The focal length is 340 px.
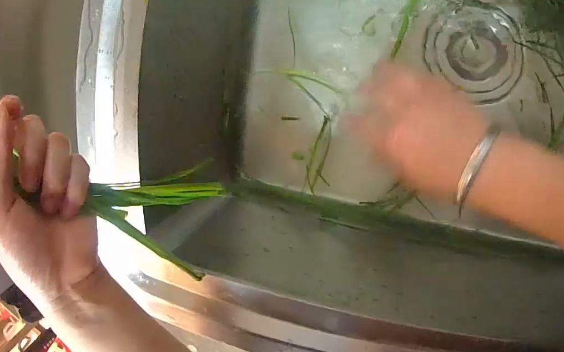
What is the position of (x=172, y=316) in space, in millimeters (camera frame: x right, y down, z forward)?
(-108, 125, 289)

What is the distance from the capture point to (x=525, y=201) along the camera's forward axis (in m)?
0.16

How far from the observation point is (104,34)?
0.23 metres

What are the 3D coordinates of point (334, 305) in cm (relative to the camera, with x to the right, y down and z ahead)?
(3.6, 9.5, 23.4)

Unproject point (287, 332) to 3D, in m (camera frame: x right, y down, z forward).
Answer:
(0.000, 0.122, 0.249)

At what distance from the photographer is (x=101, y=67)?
242 millimetres

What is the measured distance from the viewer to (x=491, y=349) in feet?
0.63

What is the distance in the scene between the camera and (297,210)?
36.8cm

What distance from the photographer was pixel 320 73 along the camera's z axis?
1.182 feet

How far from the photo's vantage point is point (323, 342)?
0.24 metres

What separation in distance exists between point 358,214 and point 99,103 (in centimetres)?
27.6

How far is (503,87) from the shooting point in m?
0.30

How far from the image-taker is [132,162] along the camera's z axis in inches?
10.14
